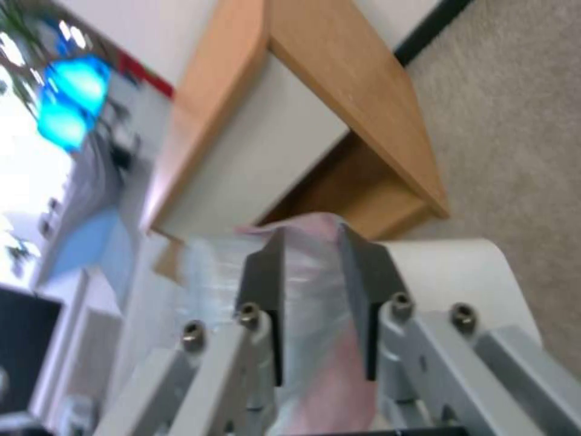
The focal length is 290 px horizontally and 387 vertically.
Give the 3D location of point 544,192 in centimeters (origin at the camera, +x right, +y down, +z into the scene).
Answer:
(40.6, -3.2, 47.4)

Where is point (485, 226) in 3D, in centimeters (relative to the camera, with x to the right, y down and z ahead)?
(34.4, 1.0, 52.6)

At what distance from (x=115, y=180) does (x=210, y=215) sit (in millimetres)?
4827

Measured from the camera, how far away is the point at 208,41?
578mm

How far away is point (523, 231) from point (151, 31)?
820 mm

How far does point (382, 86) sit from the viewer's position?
565mm

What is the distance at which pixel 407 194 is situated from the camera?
0.585m

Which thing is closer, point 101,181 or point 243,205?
point 243,205

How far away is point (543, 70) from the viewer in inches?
20.71

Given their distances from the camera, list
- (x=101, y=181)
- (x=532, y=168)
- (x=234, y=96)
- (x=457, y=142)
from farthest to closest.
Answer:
(x=101, y=181) → (x=457, y=142) → (x=532, y=168) → (x=234, y=96)

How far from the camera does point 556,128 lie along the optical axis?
48.8 centimetres

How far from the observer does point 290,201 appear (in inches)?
34.52

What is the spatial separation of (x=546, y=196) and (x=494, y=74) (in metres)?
0.226

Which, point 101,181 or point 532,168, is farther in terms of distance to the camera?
point 101,181

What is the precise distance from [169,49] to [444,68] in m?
0.662

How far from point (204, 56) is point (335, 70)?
0.281 meters

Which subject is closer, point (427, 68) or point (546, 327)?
point (546, 327)

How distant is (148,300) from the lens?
1979mm

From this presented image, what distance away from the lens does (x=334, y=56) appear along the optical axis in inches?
17.58

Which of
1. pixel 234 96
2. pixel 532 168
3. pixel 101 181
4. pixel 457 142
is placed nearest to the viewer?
pixel 234 96

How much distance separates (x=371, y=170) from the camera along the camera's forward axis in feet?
2.209

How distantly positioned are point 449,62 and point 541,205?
335mm

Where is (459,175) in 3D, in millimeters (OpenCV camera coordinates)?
(334, -66, 593)
